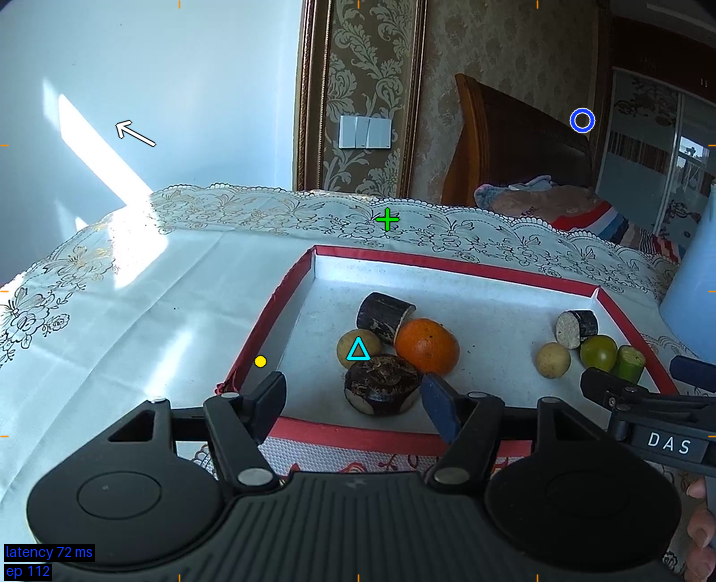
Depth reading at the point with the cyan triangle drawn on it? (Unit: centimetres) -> It's 21.2cm away.
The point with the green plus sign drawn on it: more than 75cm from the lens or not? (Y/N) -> N
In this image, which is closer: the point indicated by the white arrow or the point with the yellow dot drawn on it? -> The point with the yellow dot drawn on it is closer to the camera.
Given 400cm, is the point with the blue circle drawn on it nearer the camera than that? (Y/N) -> Y
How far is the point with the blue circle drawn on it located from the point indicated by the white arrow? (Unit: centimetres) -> It comes to 272.8cm.
